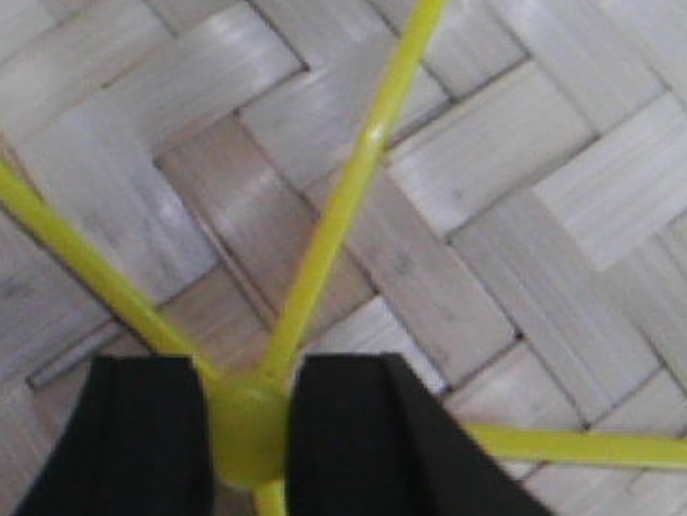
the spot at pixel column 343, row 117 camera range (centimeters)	13.8
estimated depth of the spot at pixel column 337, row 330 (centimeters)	13.6
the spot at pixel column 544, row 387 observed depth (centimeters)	13.7
